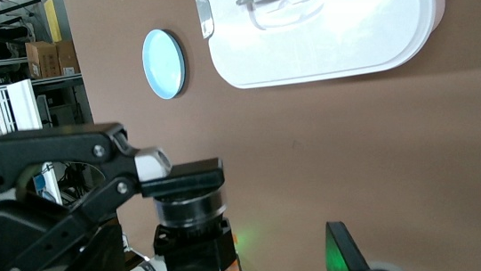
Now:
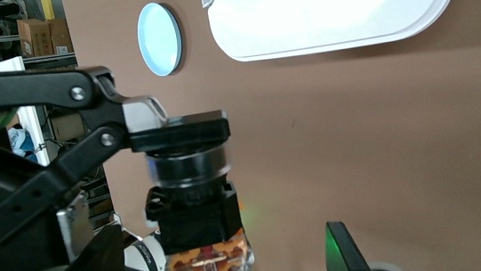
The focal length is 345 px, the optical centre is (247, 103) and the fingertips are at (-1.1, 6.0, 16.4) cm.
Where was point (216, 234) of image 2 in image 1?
[214, 266]
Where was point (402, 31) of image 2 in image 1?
[388, 62]
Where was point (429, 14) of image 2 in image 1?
[411, 47]
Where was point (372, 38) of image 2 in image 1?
[360, 68]
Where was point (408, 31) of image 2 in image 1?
[393, 62]
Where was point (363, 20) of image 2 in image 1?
[351, 52]
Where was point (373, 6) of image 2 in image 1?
[360, 40]
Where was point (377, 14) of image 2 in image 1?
[364, 47]
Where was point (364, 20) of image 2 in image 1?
[352, 52]
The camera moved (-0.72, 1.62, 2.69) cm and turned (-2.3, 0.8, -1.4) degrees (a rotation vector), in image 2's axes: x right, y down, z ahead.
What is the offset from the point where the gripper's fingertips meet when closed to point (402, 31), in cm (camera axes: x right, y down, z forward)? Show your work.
Same point in image 1: (388, 62)
Lens distortion: small
With the camera's turn undone = (388, 62) rotated by (2.3, -0.8, 1.4) degrees = (384, 52)
Disparity in y = 52 − 31 = 21 px
Pixels from centre = 52 − 103 = -51 px
Depth = (focal length × move down − pixels from centre × move ahead) / disparity = (345 × 1.62 − (-51) × 2.69) / 21 = (558.9 − (-137.19)) / 21 = 696.09 / 21 = 33.1 cm
Right of the camera ≈ 15.0 cm
Down from the camera ≈ -7.0 cm
Offset = (right, down, depth) − fingertips = (15.0, -7.0, 33.1) − (-1.1, 6.0, 16.4) = (16.1, -13.0, 16.7) cm
If I closed now, would that point be between the fingertips? no
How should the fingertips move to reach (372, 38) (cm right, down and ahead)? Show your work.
Same point in image 1: (360, 68)
Lens distortion: small
With the camera's turn undone = (360, 68) rotated by (2.3, -0.8, 1.4) degrees = (356, 57)
Disparity in y = 57 − 38 = 19 px
Pixels from centre = 57 − 103 = -46 px
Depth = (focal length × move down − pixels from centre × move ahead) / disparity = (345 × 1.62 − (-46) × 2.69) / 19 = (558.9 − (-123.74)) / 19 = 682.64 / 19 = 35.9 cm
Right of the camera = (x − centre x) × depth / focal length = (372 − 247) × 35.9 / 345 = 13.0 cm
Down from the camera = (y − centre y) × depth / focal length = (38 − 103) × 35.9 / 345 = -6.8 cm
Offset = (right, down, depth) − fingertips = (13.0, -6.8, 35.9) − (-1.1, 6.0, 16.4) = (14.1, -12.8, 19.5) cm
If I closed now, would that point be between the fingertips? no
